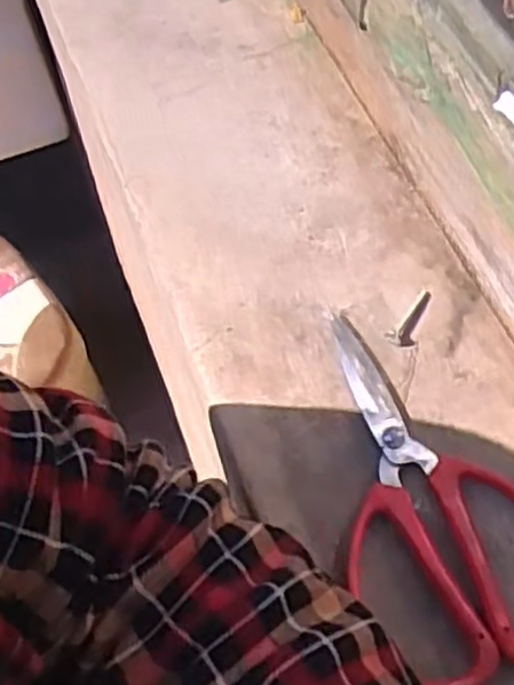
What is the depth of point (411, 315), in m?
0.332
